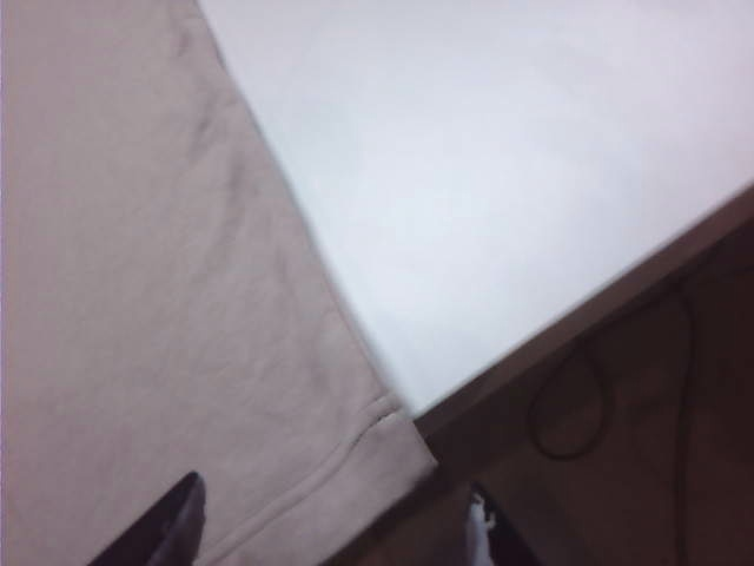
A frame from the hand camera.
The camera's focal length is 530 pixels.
- Estimate how far the cloth located at x=182, y=339 sits to the left or right of the gripper tips.
- The side-to-side move that centers the gripper on the cloth located at x=182, y=339 is 7.5 cm to the left.
- How far away does the cloth located at x=182, y=339 sit from the point where this was shot?
- The camera depth at the cloth located at x=182, y=339 is 21.7 cm.
